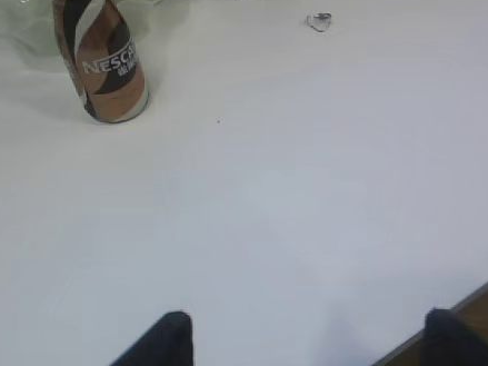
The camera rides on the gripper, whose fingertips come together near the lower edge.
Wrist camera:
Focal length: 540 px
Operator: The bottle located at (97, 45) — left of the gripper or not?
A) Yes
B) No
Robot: A
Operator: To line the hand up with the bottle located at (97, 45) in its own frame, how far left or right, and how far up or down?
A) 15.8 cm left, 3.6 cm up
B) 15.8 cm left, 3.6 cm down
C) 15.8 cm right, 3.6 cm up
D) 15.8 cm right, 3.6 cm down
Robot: A
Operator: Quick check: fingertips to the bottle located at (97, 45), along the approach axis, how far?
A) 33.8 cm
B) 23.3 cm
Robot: A
